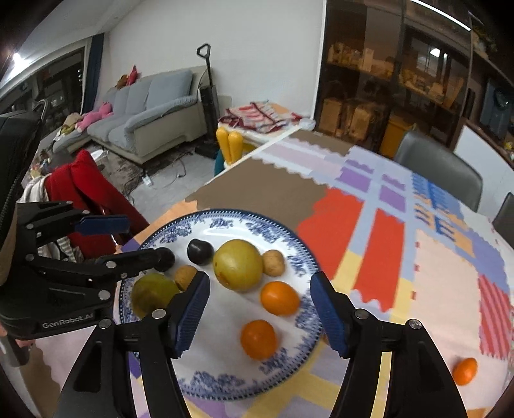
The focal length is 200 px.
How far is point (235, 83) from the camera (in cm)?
145.1
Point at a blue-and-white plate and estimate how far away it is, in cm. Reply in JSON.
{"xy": [215, 369], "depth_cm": 13.0}
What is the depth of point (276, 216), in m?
0.272
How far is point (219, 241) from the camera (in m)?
0.230
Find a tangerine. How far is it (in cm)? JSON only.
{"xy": [259, 343], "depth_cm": 13.4}
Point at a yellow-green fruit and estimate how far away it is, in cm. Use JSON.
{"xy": [236, 261], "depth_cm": 16.3}
